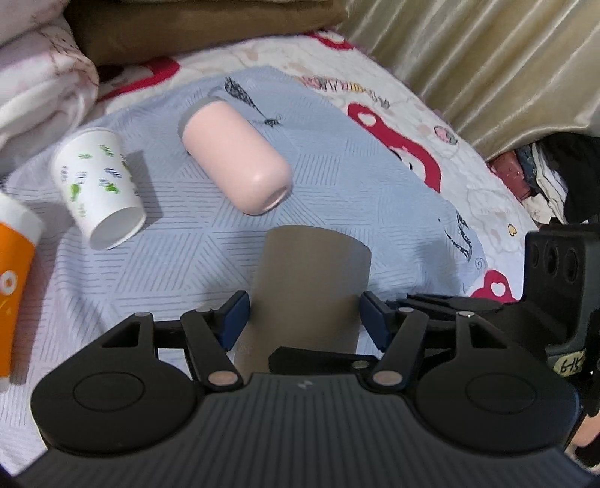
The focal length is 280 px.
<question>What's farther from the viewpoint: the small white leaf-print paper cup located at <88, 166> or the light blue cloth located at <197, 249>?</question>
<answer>the light blue cloth</answer>
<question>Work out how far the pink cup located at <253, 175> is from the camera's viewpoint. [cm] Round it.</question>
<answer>22 cm</answer>
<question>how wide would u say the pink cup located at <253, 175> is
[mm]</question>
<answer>57 mm</answer>
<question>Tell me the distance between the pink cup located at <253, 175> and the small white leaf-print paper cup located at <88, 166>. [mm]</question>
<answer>130 mm</answer>
